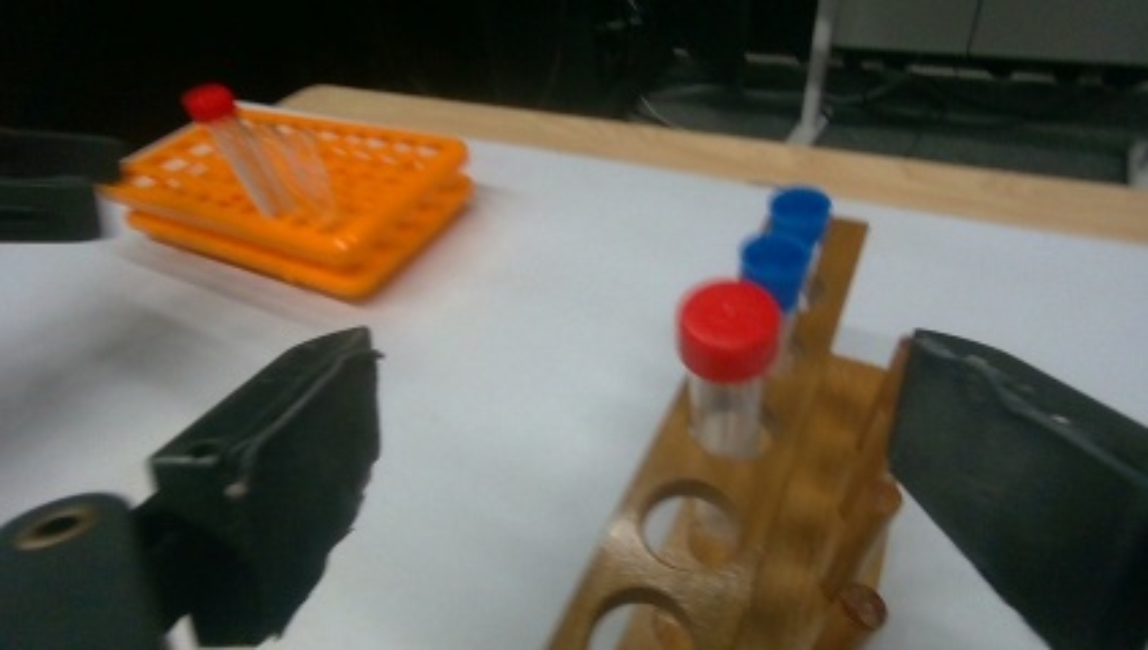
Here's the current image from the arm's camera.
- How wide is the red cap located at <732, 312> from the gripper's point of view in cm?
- I'd put it at 1.9 cm.
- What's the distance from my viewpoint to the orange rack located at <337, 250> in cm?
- It's about 31.3 cm away.
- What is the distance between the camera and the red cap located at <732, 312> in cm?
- Depth: 11.9 cm.
